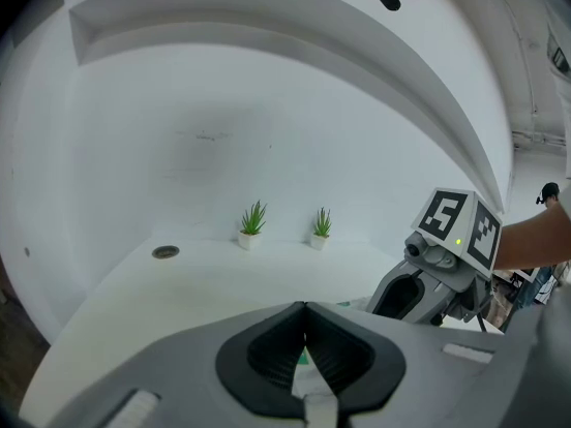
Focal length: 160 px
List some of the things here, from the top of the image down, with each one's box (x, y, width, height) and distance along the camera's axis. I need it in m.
- potted green plant: [238, 201, 29, 49], 0.405 m
- potted green plant: [310, 208, 21, 42], 0.501 m

